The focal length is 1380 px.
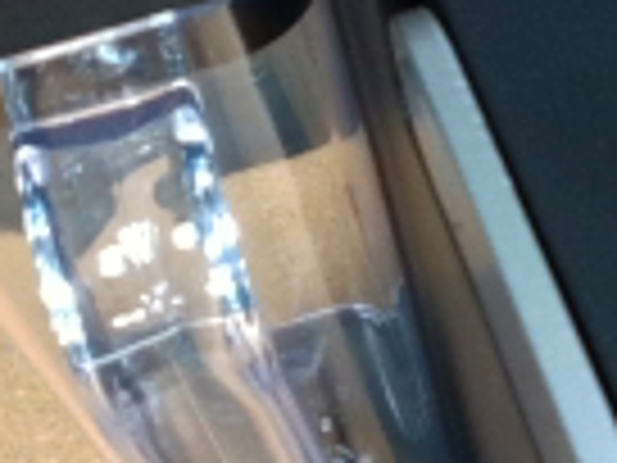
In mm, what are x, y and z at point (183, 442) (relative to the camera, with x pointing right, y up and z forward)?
(-18, -31, 206)

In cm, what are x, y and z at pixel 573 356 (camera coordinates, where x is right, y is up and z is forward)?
(2.6, -1.2, 13.3)

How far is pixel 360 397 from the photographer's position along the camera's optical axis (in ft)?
0.981

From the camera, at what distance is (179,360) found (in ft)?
0.640

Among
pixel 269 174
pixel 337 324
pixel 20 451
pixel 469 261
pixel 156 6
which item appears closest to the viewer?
pixel 469 261

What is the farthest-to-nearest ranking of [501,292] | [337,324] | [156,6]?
[337,324] → [156,6] → [501,292]

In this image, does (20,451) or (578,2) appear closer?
(578,2)

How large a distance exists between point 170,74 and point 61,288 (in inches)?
1.37

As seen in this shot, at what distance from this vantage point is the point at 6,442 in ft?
1.654

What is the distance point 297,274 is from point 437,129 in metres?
0.100

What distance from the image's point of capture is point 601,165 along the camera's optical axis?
0.146 metres

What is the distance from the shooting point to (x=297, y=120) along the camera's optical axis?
22.4cm

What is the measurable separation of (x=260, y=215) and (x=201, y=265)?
4.2 cm

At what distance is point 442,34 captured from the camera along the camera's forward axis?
163 mm

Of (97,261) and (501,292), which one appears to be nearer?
(501,292)

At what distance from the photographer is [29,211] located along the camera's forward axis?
199 millimetres

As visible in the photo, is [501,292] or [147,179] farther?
[147,179]

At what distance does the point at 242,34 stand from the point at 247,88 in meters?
0.011

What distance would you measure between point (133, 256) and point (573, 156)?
0.239ft

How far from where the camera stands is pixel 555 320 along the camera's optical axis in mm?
136

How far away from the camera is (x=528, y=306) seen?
0.453 feet

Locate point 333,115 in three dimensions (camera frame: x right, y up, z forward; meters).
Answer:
(0.004, 0.019, 0.230)

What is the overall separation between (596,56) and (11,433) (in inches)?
15.26
